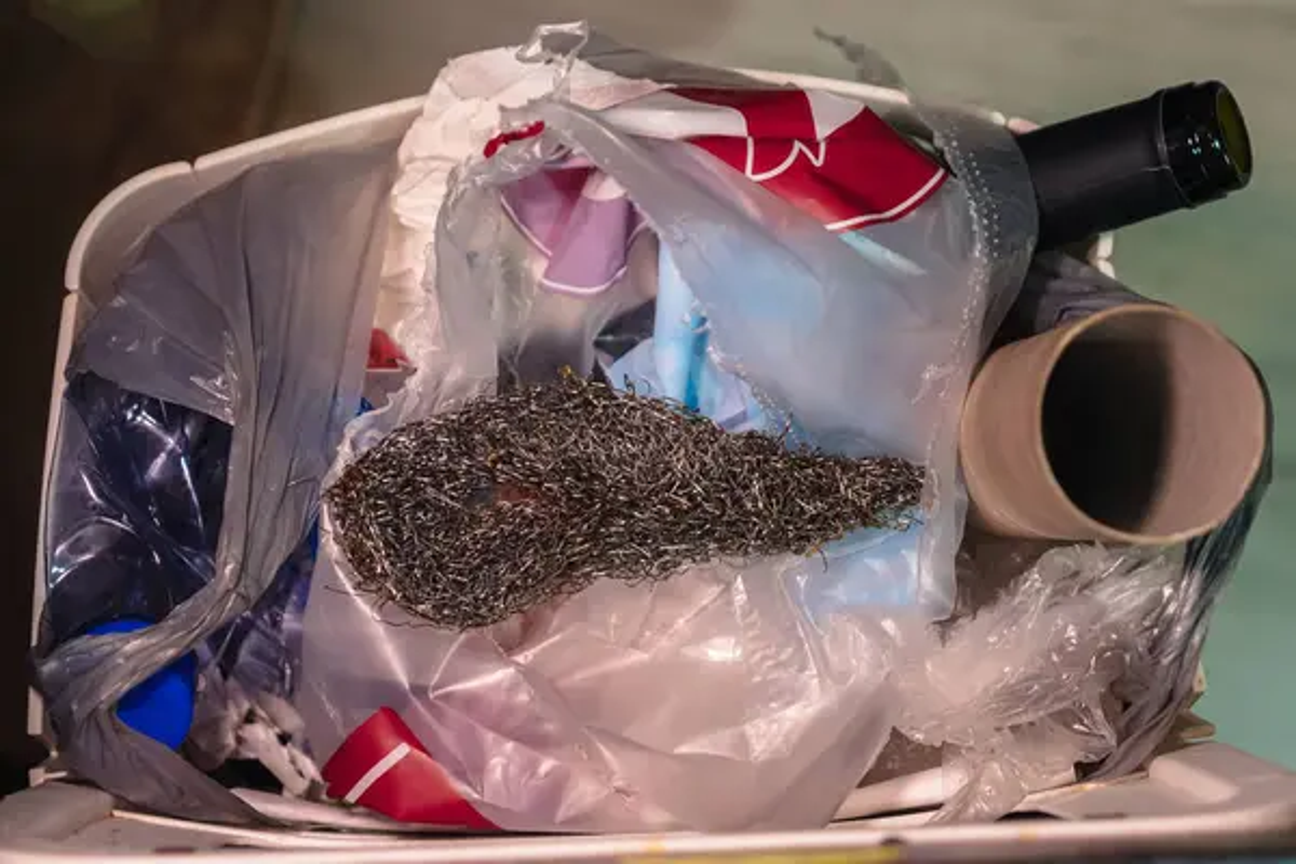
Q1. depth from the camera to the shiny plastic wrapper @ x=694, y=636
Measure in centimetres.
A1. approximately 40.1 centimetres

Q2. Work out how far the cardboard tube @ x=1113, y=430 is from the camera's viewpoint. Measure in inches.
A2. approximately 15.5 inches

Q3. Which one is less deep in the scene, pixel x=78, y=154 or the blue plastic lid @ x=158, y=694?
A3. the blue plastic lid @ x=158, y=694

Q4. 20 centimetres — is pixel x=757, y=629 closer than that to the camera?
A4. no

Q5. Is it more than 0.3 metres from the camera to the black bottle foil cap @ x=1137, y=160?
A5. yes

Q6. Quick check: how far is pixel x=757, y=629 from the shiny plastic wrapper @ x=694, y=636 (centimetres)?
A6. approximately 1.5 centimetres

